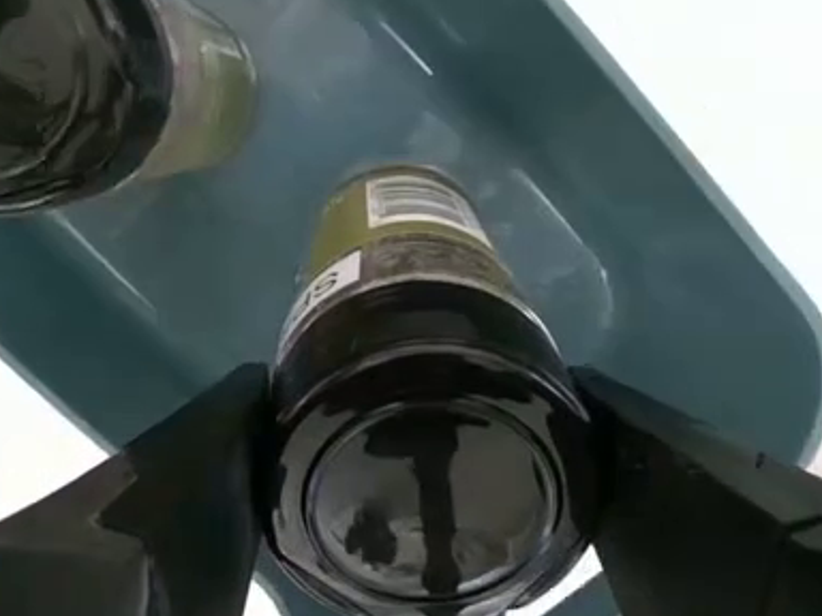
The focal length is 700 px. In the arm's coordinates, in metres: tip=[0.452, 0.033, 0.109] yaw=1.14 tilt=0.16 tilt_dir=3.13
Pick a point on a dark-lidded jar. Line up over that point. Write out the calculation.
Dark-lidded jar: at (429, 452)
Spot straight below the gripper: (421, 394)
Offset right in the image ≈ 0.001 m
Offset up in the image ≈ 0.004 m
Image right, in the arm's axes = (cos(yaw), sin(yaw)) = (cos(1.14), sin(1.14)) = (0.418, 0.909)
Image up, in the arm's axes = (-sin(yaw), cos(yaw)) = (-0.909, 0.418)
Move = offset right × image right + offset up × image up = 0.001 × (0.418, 0.909) + 0.004 × (-0.909, 0.418) = (-0.003, 0.003) m
Goal = tip + move = (0.452, 0.033) + (-0.003, 0.003) = (0.449, 0.036) m
Distance to move = √((-0.003)² + 0.003²) = 0.004 m
Lined up already (within 0.02 m)? 0.004 < 0.02, so yes
